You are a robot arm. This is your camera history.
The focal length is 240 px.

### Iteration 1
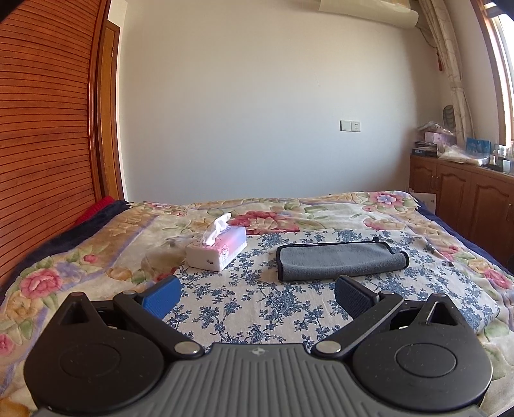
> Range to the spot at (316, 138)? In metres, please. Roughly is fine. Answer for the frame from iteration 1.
approx. 1.7 m

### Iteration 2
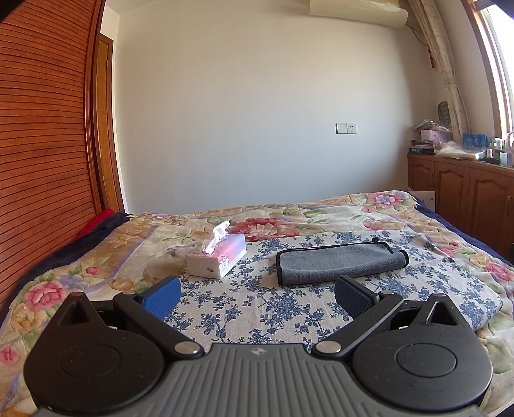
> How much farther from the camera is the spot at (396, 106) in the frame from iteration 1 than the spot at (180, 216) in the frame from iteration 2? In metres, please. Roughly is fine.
0.5 m
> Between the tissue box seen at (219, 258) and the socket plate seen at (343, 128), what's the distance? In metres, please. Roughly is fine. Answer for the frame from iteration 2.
approx. 1.6 m
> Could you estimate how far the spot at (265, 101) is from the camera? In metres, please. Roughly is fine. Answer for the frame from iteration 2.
approx. 1.6 m
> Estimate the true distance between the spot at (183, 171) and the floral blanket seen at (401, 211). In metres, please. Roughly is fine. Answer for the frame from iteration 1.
approx. 1.5 m
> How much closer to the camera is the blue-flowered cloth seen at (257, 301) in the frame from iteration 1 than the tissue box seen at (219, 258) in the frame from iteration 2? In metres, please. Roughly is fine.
0.1 m
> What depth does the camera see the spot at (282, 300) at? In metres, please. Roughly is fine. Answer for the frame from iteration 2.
approx. 0.4 m
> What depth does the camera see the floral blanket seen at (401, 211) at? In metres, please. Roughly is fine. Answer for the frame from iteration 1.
approx. 0.9 m
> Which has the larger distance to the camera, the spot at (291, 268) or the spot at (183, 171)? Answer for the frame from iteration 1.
the spot at (183, 171)
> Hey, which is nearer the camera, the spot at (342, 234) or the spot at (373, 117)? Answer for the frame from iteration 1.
the spot at (342, 234)
